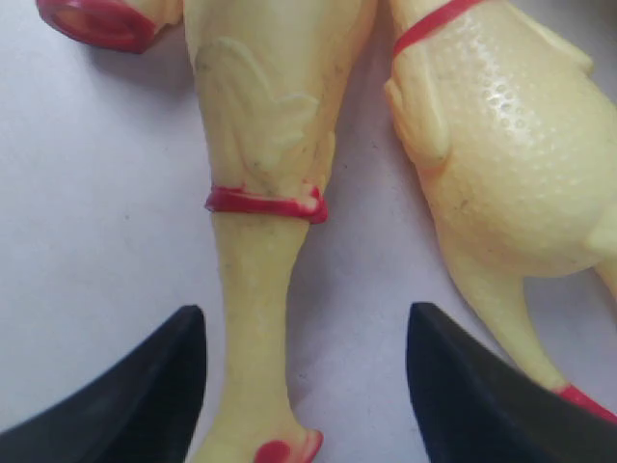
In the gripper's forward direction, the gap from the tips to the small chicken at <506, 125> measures 7.9 cm.
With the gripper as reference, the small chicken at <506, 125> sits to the right.
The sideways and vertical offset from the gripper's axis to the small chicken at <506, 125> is 7.7 cm to the right and 3.9 cm up.
